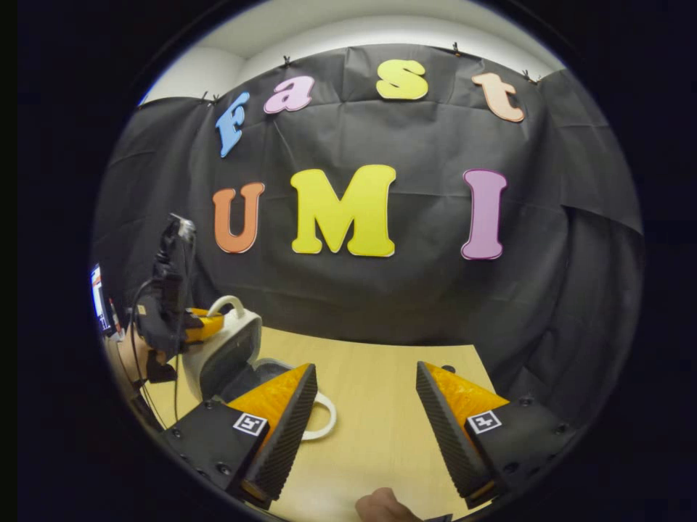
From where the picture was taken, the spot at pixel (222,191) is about 34.4 inches away.
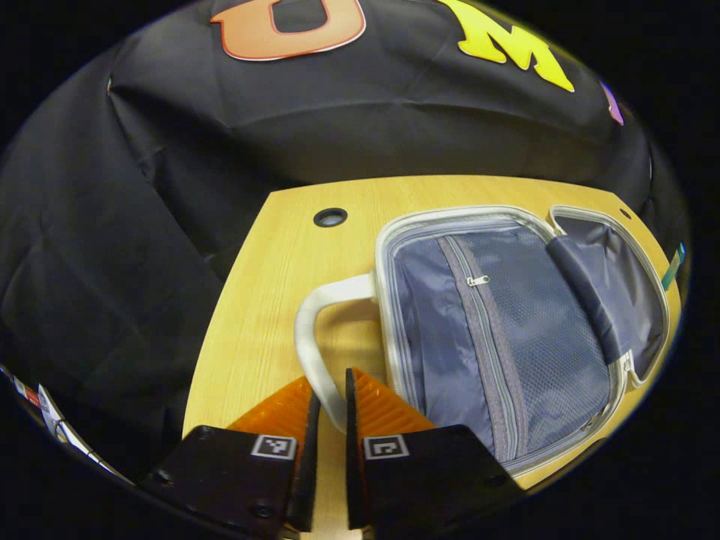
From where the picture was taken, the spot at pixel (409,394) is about 5.2 inches away.
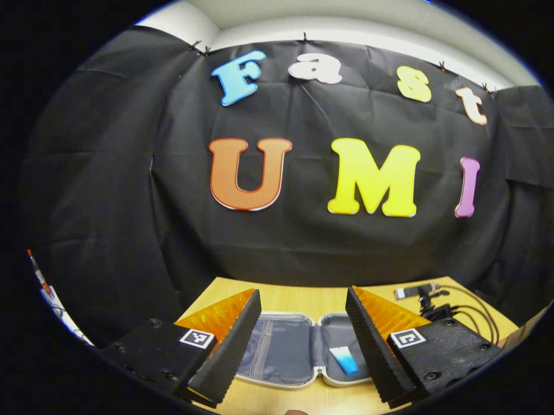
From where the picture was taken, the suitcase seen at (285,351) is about 12.2 inches away.
